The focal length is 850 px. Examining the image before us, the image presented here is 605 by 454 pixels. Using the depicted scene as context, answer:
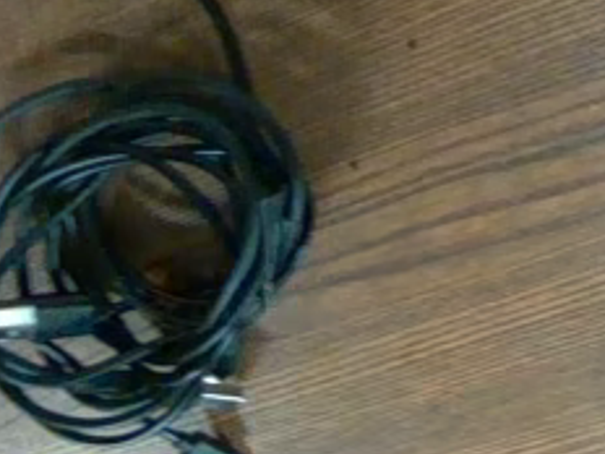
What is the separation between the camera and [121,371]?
0.258 m

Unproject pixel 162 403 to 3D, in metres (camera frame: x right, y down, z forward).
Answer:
(-0.042, 0.053, 0.261)

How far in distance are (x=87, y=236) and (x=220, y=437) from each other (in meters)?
0.079

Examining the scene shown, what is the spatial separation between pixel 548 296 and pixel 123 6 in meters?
0.151

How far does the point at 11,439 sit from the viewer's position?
0.951 feet

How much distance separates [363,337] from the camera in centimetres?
26.3

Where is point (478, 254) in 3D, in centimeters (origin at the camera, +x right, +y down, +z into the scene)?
(5.2, 0.8, 25.0)

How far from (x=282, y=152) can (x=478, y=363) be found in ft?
0.290

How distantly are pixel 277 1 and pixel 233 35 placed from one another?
1.6cm

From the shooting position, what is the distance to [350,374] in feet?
0.874

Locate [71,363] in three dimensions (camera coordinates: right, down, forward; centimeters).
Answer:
(-7.0, 4.1, 26.5)

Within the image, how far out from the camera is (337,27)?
0.778 feet

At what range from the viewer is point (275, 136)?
0.243m

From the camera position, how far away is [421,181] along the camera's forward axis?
0.246 m

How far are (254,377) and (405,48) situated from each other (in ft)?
0.369

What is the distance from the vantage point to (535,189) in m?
0.242

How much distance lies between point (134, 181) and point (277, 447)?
9.7 cm

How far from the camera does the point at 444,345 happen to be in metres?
0.260
